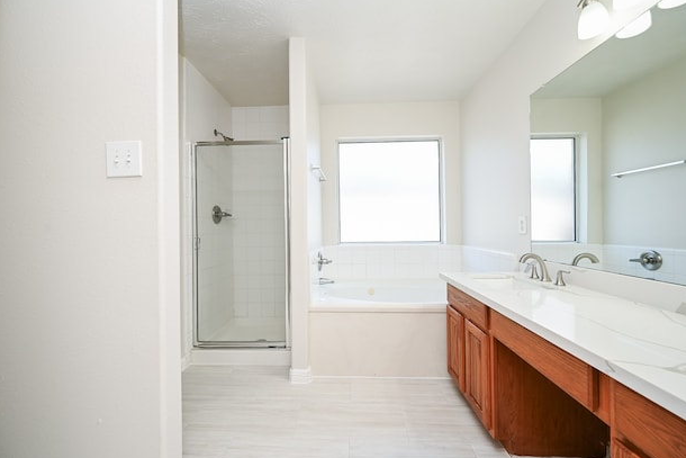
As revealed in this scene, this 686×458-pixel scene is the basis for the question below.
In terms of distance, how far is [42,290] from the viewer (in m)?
1.15

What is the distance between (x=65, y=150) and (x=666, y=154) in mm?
2225

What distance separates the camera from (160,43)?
44.0 inches

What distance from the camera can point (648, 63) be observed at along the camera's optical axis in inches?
51.1

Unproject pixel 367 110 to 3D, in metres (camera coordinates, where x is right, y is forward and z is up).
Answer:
(0.26, 3.47, 1.29)

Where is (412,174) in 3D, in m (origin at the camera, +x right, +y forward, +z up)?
(0.78, 3.62, 0.61)

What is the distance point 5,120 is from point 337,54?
6.69ft

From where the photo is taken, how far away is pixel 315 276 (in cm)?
267

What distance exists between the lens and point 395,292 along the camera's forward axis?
3231mm

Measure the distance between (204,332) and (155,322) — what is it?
1.78 meters

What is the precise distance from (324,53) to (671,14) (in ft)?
6.42

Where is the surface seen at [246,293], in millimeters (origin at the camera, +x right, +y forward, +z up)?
(-924, 3052, -615)

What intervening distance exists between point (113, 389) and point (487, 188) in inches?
110

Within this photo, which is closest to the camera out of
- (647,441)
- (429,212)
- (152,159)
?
(647,441)

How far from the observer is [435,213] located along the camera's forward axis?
3622 millimetres

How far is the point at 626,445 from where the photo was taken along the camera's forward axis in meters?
0.77

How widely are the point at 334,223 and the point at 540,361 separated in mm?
2583

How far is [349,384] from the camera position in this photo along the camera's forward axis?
2.23 meters

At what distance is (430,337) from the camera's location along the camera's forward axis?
2.31 m

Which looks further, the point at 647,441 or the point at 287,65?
the point at 287,65

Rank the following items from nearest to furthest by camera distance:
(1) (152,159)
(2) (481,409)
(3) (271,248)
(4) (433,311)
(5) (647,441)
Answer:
1. (5) (647,441)
2. (1) (152,159)
3. (2) (481,409)
4. (4) (433,311)
5. (3) (271,248)

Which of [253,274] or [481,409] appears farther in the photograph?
[253,274]

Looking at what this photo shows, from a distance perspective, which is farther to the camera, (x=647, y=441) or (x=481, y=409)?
(x=481, y=409)
